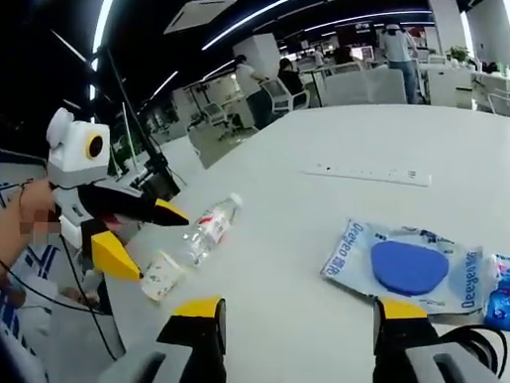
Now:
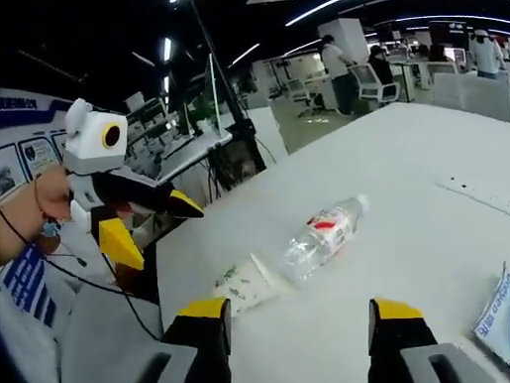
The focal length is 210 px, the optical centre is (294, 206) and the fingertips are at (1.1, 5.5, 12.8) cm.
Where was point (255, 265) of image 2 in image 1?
[163, 257]
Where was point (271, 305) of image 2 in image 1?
[181, 283]
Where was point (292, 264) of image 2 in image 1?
[188, 252]
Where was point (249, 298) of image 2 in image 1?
[162, 280]
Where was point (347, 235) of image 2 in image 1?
[224, 225]
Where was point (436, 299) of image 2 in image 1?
[293, 258]
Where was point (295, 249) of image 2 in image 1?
[188, 241]
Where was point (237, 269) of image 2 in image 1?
[153, 261]
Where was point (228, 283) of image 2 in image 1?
[148, 272]
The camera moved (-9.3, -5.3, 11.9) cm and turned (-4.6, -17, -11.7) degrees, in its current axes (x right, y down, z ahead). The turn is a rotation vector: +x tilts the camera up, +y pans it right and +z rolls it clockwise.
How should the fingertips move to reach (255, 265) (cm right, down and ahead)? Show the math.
Same point in image 1: (163, 257)
Lens distortion: noticeable, but triangulation still works here
Without the rotation = (163, 257) rotated by (4.6, 17, 11.7) degrees = (234, 216)
Disparity in y = 216 - 265 = -49 px
Pixels from centre = 216 - 206 = 10 px
Depth = (focal length * move down - pixels from centre * move ahead) / disparity = (210 * (-5.3) - 10 * 11.9) / (-49) = (-1113 - 119) / (-49) = -1232 / (-49) = 25.1 cm
Right of the camera: about -4.9 cm
Down from the camera: about 7.4 cm
Offset = (right, down, depth) - fingertips = (-4.9, 7.4, 25.1) - (1.1, 5.5, 12.8) = (-6.0, 1.9, 12.3) cm
If I closed now, would that point be between the fingertips? no
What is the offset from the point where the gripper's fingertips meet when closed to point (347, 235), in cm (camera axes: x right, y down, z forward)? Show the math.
Same point in image 1: (224, 225)
Lens distortion: too large to triangulate
Depth: about 29.9 cm
Right of the camera: about 7.7 cm
Down from the camera: about 4.3 cm
Offset = (right, down, depth) - fingertips = (7.7, 4.3, 29.9) - (1.1, 5.5, 12.8) = (6.6, -1.2, 17.1) cm
If I closed now, would that point be between the fingertips? no
